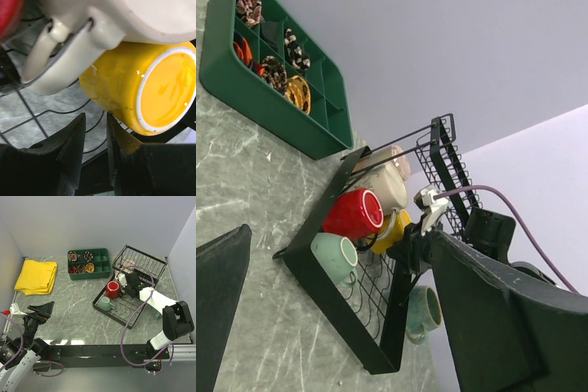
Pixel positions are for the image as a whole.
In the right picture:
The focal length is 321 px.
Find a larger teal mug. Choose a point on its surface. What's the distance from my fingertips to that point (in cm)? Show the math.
Where the fingertips would meet: at (339, 236), depth ≈ 14.9 cm
Larger teal mug: at (423, 310), depth ≈ 69.9 cm
Forward = object depth - fingertip depth = 69.9 - 14.9 = 55.0 cm
Right of the fingertips ≈ 16.2 cm
Down from the fingertips ≈ 22.9 cm
Distance = √(forward² + right² + down²) = √(55.0² + 16.2² + 22.9²) = 61.7 cm
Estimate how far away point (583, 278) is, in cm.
75.9
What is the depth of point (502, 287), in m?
0.081
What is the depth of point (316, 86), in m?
0.677
